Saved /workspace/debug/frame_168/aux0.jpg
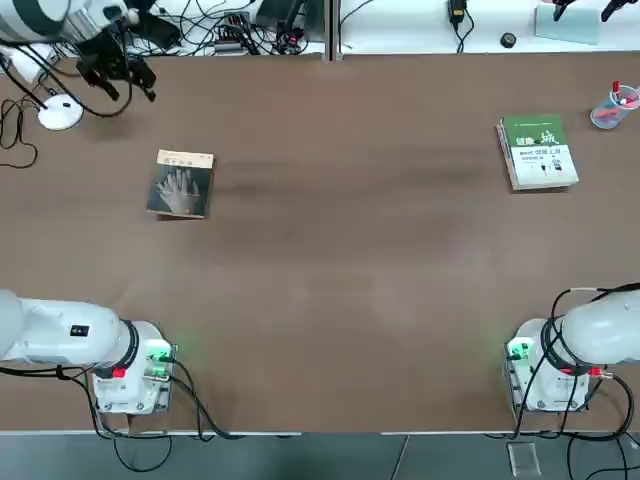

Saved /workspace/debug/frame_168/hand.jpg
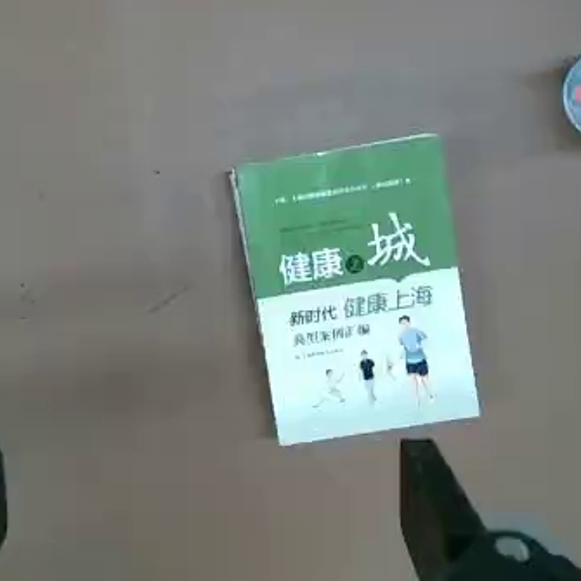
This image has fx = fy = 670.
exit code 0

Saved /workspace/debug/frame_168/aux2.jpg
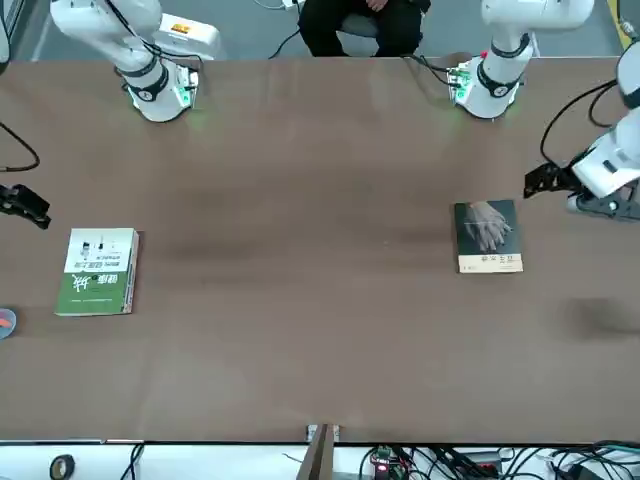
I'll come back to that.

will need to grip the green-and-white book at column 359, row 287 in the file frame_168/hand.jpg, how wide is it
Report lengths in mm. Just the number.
174

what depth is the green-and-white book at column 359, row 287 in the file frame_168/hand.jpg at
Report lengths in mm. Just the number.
563

